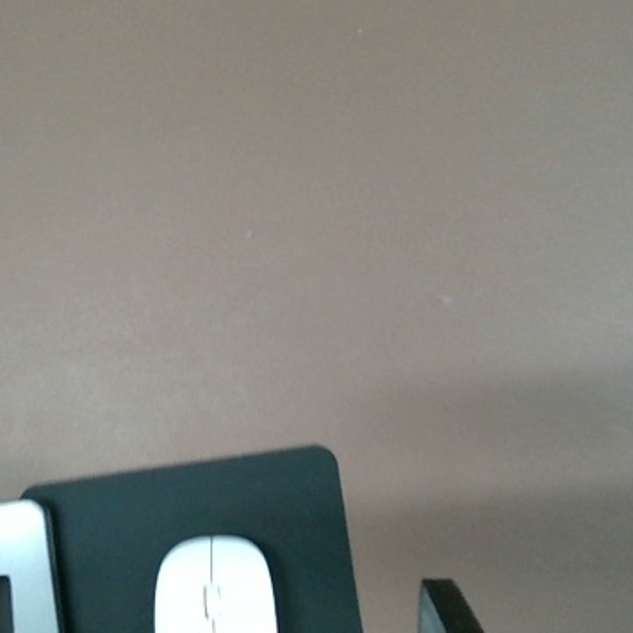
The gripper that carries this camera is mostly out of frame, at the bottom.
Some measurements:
Input: Must the jaws be moved left so they line up with the mouse?
(A) No
(B) Yes
Output: B
Input: Ignoring left-right and up-down, how far ahead of the fingers along the gripper's axis is the mouse?
(A) 22 in
(B) 6 in
(C) 12 in
(D) 42 in
Output: B
